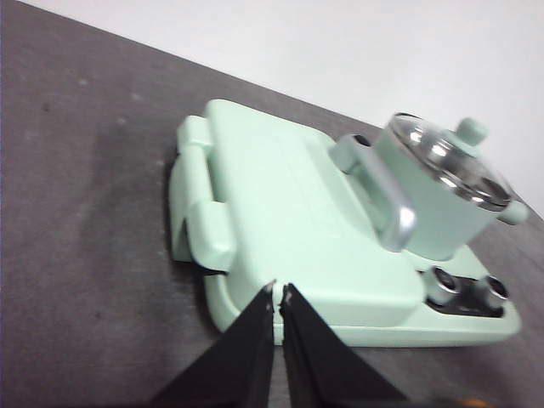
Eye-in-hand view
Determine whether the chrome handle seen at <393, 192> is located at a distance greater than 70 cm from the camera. No
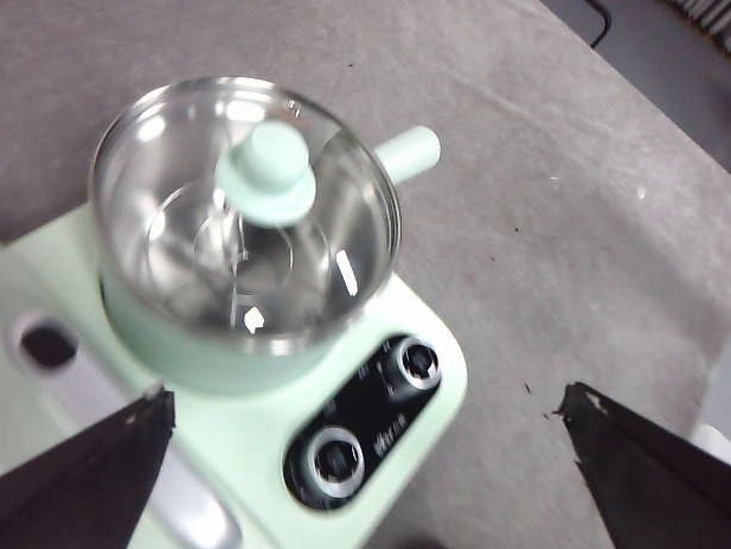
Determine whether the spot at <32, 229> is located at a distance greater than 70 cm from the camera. No
